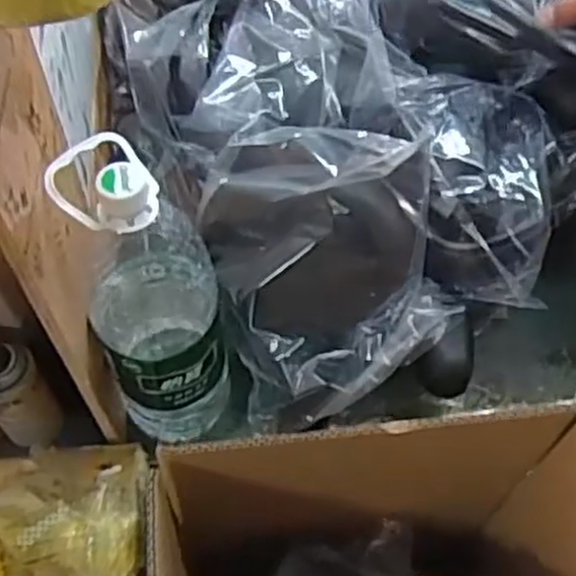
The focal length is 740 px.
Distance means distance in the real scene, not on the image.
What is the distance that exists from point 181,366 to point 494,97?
364 millimetres

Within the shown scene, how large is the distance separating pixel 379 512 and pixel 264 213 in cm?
28.1

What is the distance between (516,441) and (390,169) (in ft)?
0.742

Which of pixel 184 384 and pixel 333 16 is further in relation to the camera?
pixel 333 16

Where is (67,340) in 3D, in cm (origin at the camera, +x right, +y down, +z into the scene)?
(-15.4, 3.7, 51.4)

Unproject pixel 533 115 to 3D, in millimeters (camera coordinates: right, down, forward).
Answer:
(222, -156, 671)

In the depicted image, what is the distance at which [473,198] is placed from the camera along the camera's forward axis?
24.47 inches

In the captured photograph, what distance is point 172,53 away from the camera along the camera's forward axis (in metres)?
0.720

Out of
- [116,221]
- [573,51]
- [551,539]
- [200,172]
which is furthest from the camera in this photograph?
[200,172]

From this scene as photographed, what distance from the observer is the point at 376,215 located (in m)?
0.594

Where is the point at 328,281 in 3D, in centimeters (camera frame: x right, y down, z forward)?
(3.4, -0.5, 60.6)

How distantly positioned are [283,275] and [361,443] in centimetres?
15.6

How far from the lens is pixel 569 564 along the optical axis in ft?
1.821

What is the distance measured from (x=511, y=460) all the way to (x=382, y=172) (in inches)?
9.71

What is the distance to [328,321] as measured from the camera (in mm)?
621

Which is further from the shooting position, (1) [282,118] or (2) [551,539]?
(1) [282,118]

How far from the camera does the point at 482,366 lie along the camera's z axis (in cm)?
75.4

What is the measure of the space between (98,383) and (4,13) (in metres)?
0.350

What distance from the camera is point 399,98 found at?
62.2cm

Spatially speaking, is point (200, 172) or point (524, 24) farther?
point (200, 172)

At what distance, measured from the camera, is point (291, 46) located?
2.270 feet

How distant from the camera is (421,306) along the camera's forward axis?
24.72 inches

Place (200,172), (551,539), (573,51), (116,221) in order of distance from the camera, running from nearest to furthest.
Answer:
(116,221)
(551,539)
(573,51)
(200,172)
